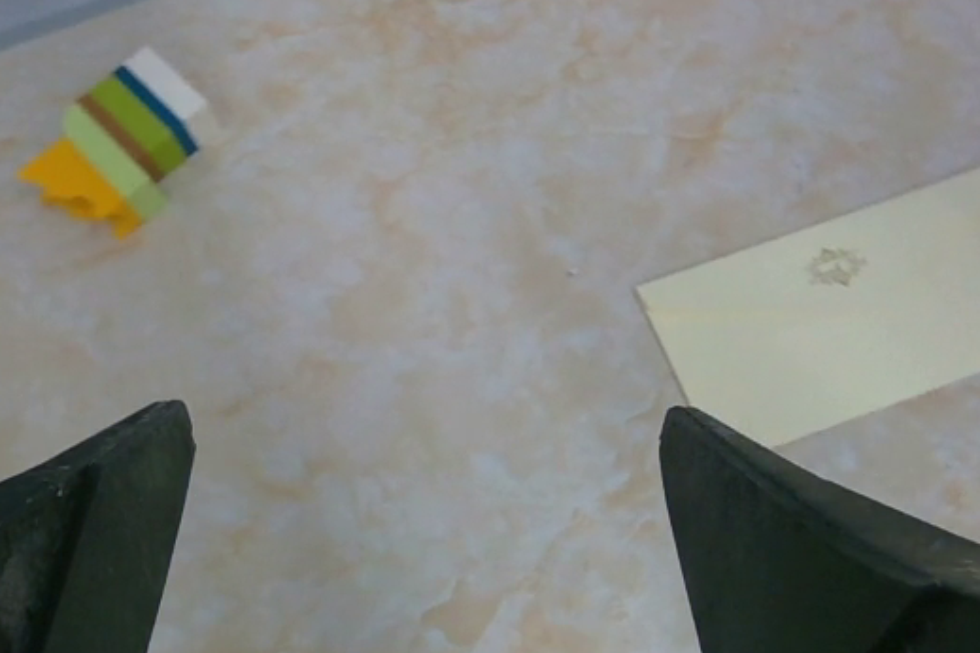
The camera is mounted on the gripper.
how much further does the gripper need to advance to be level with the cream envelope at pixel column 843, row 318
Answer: 21.4 cm
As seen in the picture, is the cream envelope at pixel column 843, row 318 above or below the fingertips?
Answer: above
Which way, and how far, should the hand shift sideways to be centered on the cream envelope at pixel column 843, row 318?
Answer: 23.6 cm right
